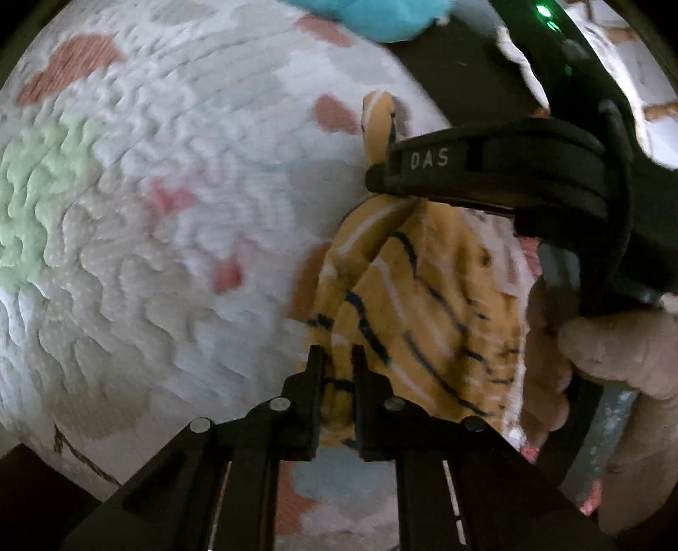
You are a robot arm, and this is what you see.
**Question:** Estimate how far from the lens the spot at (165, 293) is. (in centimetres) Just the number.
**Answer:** 11.6

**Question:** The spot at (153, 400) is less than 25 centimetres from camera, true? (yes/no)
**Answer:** Yes.

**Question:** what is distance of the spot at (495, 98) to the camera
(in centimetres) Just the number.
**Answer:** 35.2

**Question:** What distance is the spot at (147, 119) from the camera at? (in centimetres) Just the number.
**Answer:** 11.1

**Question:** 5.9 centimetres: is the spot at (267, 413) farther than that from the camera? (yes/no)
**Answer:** Yes.

